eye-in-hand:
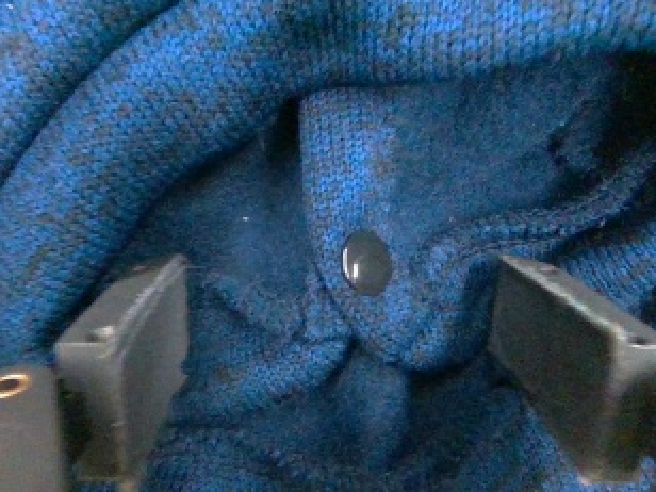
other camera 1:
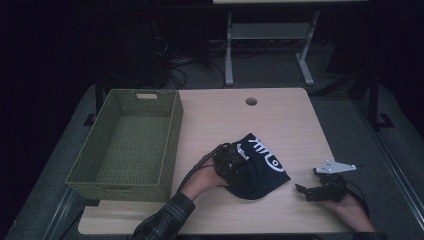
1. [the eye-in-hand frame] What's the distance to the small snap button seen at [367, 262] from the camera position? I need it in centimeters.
Approximately 9.6 cm.
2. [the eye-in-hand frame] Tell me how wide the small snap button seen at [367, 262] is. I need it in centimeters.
That'd be about 1.1 cm.
